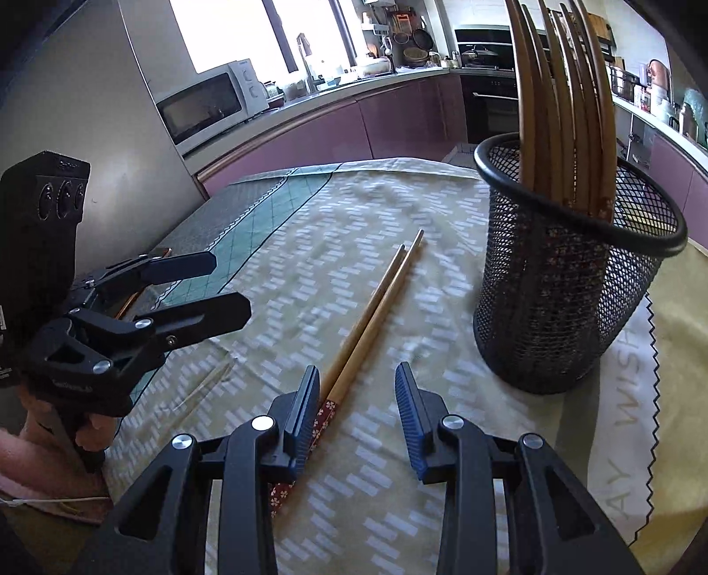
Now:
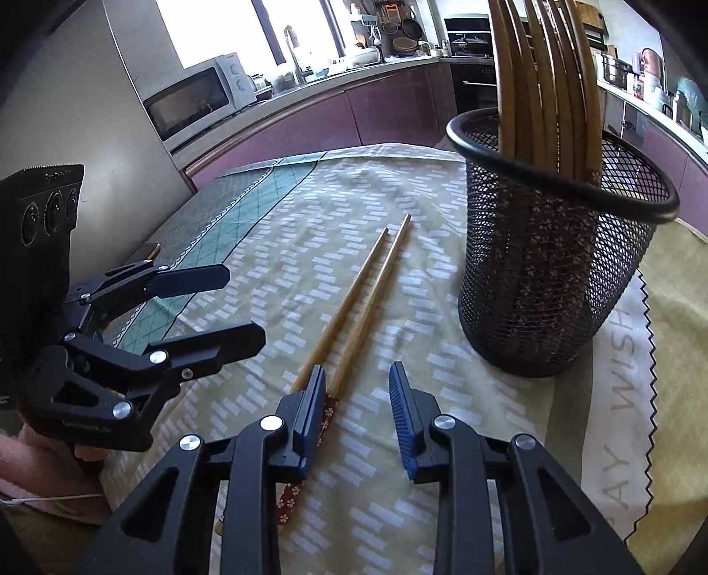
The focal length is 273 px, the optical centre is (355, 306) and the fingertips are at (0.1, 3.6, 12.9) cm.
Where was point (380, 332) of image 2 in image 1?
[396, 348]
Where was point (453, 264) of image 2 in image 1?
[469, 283]
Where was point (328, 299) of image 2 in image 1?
[345, 313]
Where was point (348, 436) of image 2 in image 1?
[363, 448]
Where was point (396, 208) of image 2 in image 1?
[412, 224]
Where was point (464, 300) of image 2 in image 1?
[480, 319]
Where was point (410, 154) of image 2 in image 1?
[424, 169]
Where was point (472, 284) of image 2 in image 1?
[489, 303]
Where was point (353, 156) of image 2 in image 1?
[368, 169]
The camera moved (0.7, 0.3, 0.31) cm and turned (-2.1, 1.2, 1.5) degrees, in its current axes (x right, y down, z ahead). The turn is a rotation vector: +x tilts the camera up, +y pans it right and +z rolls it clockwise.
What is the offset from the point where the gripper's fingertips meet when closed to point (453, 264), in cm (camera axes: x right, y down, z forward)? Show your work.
In image 1: (469, 283)
Lens distortion: small
Without the rotation = (469, 283) rotated by (2.1, -1.2, -1.5) degrees = (462, 270)
Disparity in x = 462 - 453 = 9 px, too small to triangulate
Estimated depth ≈ 16.1 cm
Right of the camera ≈ 6.1 cm
Down from the camera ≈ -2.6 cm
From the fingertips = (right, down, depth) - fingertips = (6.1, -2.6, 16.1) - (0.1, 3.6, 12.9) = (6.0, -6.2, 3.2) cm
Would closing now pinch that exact spot? no
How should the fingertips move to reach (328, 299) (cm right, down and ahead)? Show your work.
In image 1: (345, 313)
Lens distortion: small
Without the rotation = (345, 313) rotated by (2.1, -1.2, -1.5) degrees = (339, 303)
Disparity in x = 339 - 328 = 11 px
Pixels from centre = 339 - 355 = -16 px
Depth = (focal length * move right - pixels from centre * move ahead) / disparity = (273 * 0.7 - (-16) * 0.31) / 11 = (191.1 - (-4.96)) / 11 = 196.06 / 11 = 17.8 cm
Right of the camera = (x - centre x) * depth / focal length = (328 - 355) * 17.8 / 273 = -1.8 cm
Down from the camera = (y - centre y) * depth / focal length = (299 - 306) * 17.8 / 273 = -0.5 cm
From the fingertips = (right, down, depth) - fingertips = (-1.8, -0.5, 17.8) - (0.1, 3.6, 12.9) = (-1.9, -4.1, 4.9) cm
Would closing now pinch that exact spot? no
